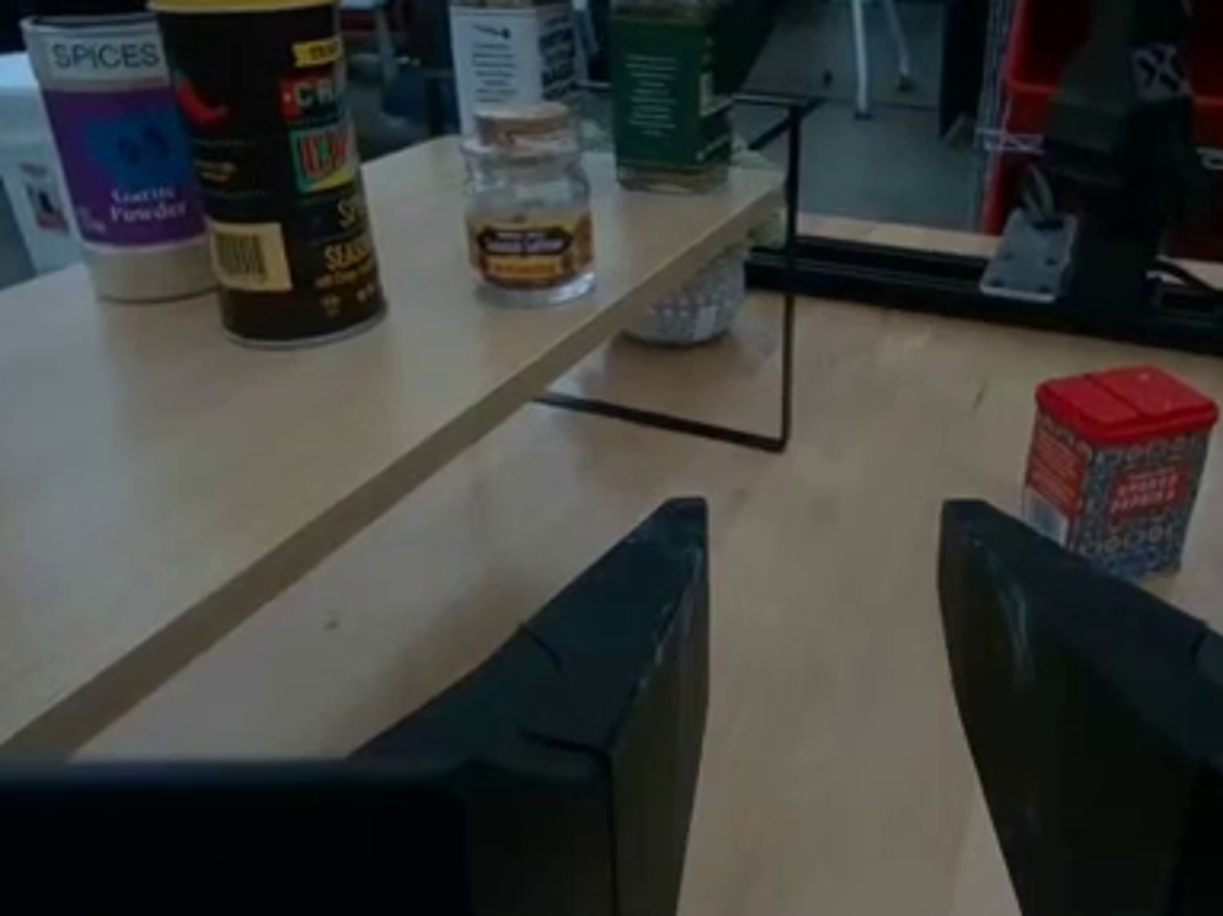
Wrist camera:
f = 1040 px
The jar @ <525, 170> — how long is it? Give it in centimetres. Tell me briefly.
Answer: Along its longest axis, the jar @ <525, 170> measures 6.2 centimeters.
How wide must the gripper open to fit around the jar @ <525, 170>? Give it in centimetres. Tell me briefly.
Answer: In reality, the jar @ <525, 170> is 3.9 centimeters wide.
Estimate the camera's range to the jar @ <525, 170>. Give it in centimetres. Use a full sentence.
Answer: The picture puts the jar @ <525, 170> at a depth of 32.4 centimeters.
